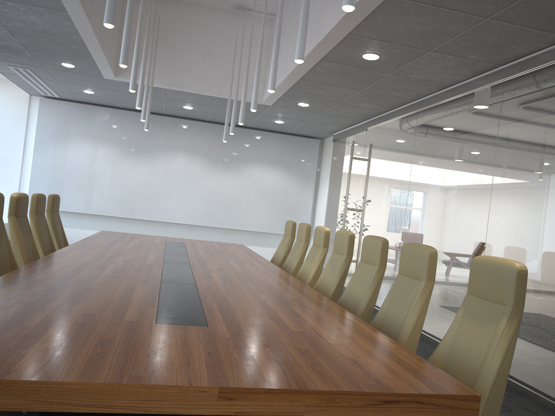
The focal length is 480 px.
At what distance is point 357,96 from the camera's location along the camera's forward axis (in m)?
7.68

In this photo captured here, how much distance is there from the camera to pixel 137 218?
37.0ft

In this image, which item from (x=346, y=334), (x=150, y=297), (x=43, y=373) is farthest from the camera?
(x=150, y=297)

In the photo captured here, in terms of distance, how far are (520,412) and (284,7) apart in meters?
6.47

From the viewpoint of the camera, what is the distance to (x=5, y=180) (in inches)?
425

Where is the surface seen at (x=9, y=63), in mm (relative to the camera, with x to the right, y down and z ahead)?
(-4547, -2460, 8155)

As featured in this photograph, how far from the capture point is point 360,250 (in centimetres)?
911

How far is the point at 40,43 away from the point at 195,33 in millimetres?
2683

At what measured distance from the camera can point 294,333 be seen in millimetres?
2540

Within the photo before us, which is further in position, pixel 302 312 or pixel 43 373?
pixel 302 312

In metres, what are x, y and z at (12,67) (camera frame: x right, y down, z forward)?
(-4.65, -2.46, 8.44)

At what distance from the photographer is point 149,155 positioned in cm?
1131

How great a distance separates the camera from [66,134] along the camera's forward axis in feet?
35.8

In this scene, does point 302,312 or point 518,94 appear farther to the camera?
point 518,94

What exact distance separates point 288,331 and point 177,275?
1.72 m

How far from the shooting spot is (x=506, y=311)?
2677 mm

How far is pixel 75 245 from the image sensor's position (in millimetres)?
5335

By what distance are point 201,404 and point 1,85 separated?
11.4 meters

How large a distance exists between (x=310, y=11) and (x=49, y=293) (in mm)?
4728

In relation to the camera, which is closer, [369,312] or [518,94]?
[369,312]

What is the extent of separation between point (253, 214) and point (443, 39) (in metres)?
7.49

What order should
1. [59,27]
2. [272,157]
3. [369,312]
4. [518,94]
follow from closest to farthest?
[369,312], [518,94], [59,27], [272,157]

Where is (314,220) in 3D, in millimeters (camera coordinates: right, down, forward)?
(951, 326, 12311)
